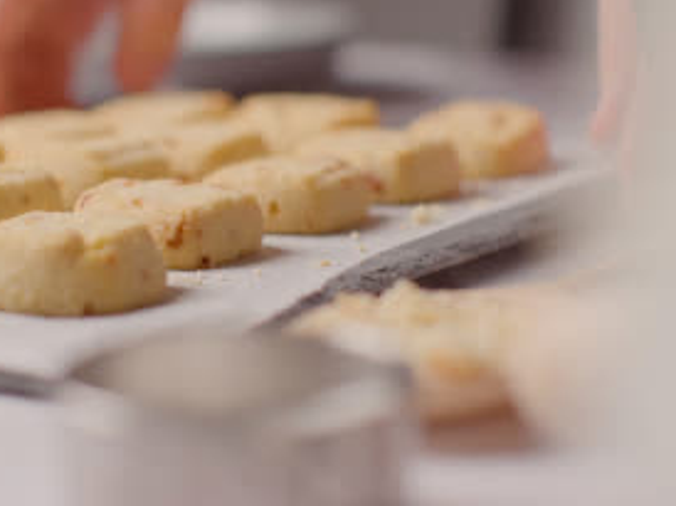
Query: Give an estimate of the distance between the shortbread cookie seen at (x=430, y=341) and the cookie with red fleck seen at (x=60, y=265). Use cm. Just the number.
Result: 11.1
